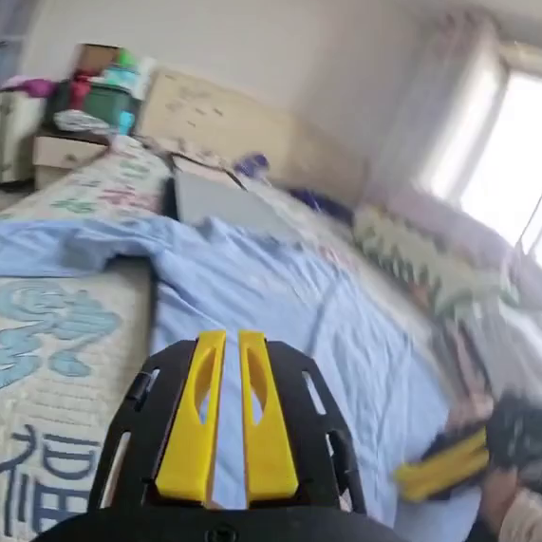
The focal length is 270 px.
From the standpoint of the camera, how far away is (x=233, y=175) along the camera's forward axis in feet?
5.486

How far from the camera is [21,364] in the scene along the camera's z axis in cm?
15.7

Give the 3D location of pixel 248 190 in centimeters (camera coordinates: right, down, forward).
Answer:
(-11.4, -43.8, 142.6)

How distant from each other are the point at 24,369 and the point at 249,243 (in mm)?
492

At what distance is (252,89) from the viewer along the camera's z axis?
1.859 meters

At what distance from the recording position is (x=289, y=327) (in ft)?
1.257

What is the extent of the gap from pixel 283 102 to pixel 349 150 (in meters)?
0.726

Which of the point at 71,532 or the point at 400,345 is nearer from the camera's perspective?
the point at 71,532

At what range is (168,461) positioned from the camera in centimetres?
5.4

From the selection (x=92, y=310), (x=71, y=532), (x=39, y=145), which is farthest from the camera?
(x=39, y=145)

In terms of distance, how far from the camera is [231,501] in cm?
13.5

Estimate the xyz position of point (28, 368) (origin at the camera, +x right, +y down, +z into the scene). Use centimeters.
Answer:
(-21.1, 7.5, 15.7)

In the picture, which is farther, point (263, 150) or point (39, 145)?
point (263, 150)

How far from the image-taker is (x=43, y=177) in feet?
4.028

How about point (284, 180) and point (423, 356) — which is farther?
point (284, 180)

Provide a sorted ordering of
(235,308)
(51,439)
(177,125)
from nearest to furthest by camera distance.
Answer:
(51,439) → (235,308) → (177,125)

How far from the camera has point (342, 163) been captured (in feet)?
7.679

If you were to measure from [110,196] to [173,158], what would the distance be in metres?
0.926

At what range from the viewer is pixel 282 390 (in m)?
0.084

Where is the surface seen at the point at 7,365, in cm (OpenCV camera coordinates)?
(-22.7, 7.0, 14.6)

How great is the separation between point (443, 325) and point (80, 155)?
1970 mm

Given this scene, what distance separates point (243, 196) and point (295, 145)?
124.1 cm

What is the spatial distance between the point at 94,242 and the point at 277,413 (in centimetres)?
36.3
